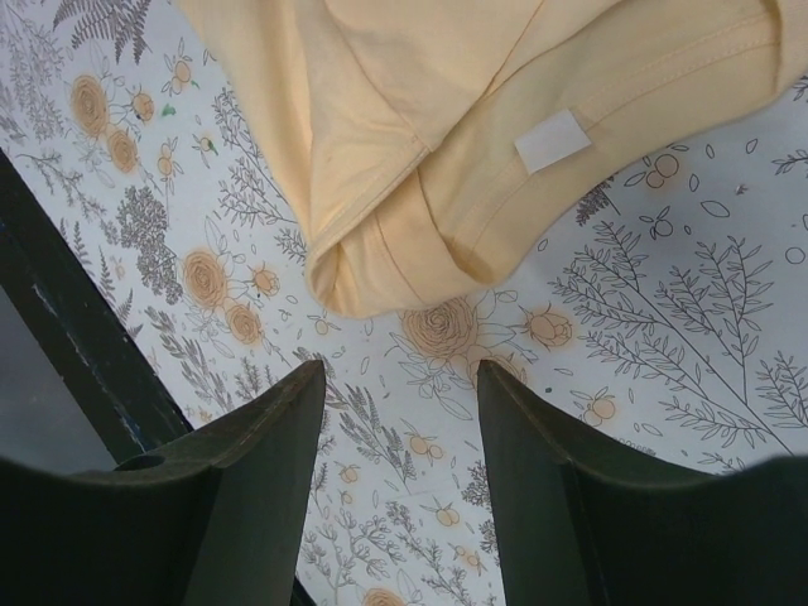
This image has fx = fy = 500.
Q1. Which way should the bare floral table covering at pixel (652, 316) slide to get closer to the centre of the photo, right or left?
A1. left

Q2. A hand reaching in from which edge of the photo is more likely to knock the bare floral table covering at pixel (652, 316), right or left?
A2. right

